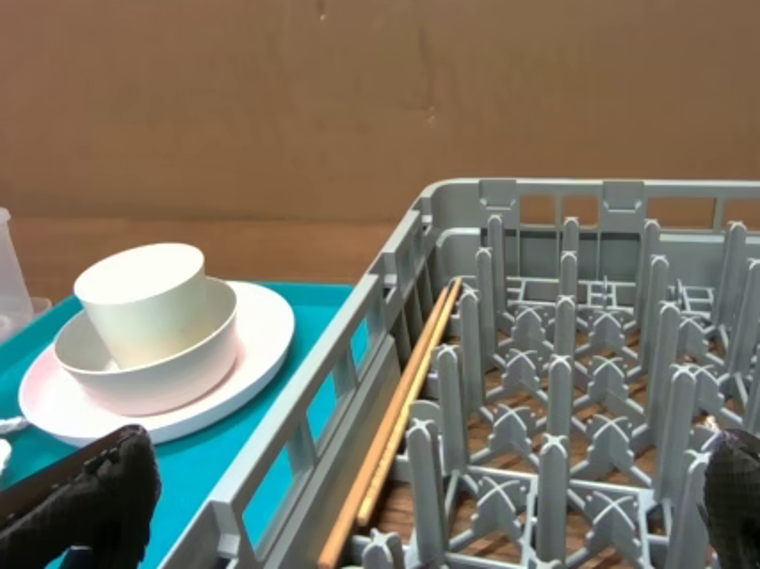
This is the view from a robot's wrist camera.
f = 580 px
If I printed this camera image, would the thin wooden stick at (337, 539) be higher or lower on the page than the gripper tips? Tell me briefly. The thin wooden stick at (337, 539) is lower in the camera image.
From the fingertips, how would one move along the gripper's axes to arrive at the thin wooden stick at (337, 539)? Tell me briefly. You'd move 4.2cm to the left, 15.6cm down and 10.8cm forward.
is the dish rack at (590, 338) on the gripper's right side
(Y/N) Y
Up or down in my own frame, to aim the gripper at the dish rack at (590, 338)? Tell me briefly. It's down.
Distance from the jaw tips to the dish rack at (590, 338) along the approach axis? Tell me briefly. The dish rack at (590, 338): 26.2cm.
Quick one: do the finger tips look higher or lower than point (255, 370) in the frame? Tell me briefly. In the frame, the finger tips appear lower than point (255, 370).
